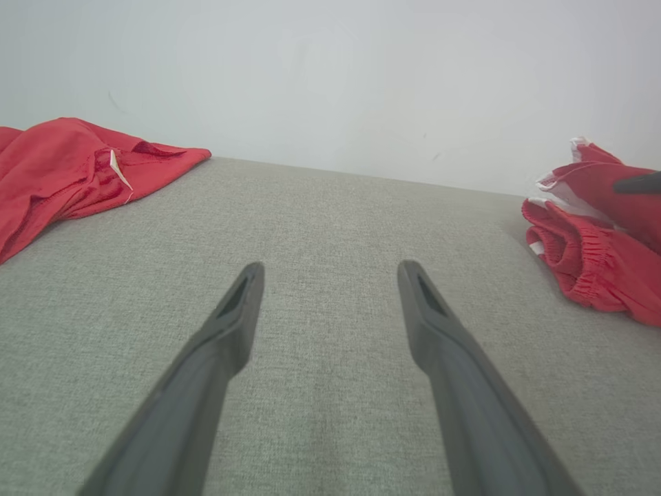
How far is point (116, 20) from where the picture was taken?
1.669 feet

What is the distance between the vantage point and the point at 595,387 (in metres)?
0.212

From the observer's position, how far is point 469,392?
66mm

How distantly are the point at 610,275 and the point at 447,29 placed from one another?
18.29 inches

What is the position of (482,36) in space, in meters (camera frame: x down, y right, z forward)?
(-0.344, 0.245, 0.541)

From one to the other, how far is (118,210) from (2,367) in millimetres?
165

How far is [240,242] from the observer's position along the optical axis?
27.6cm

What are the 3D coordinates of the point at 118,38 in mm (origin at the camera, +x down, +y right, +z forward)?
(-337, -340, 520)

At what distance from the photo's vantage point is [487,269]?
0.964ft

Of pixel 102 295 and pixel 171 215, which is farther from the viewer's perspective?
pixel 171 215

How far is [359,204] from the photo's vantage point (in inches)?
14.32

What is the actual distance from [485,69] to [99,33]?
0.634 meters

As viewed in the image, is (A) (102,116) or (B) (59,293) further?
(A) (102,116)

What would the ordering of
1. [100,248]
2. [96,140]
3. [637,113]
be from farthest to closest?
[637,113] → [96,140] → [100,248]

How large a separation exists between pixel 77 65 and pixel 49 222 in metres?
0.436

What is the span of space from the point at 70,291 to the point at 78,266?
0.027 m

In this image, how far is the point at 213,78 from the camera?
1.825 feet

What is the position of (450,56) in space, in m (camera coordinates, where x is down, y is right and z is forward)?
(-0.317, 0.198, 0.554)

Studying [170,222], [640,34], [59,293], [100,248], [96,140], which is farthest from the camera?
[640,34]

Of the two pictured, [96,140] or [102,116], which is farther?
[102,116]

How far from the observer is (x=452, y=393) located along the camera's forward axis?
2.72 inches

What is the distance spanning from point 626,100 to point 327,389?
2.507ft

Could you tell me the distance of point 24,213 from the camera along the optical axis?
24.8 centimetres
